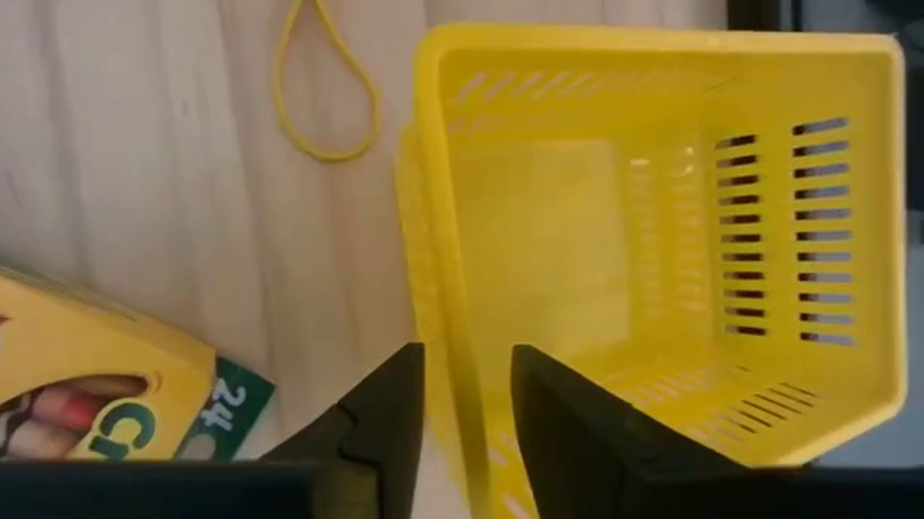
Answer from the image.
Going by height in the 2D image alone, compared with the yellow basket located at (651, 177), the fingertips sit lower.
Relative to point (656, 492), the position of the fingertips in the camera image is higher.
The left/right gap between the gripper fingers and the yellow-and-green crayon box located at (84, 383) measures 8 cm left.
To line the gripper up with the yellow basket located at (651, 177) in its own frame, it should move 7 cm right and 3 cm up.
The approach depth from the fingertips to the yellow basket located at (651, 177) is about 9 cm.
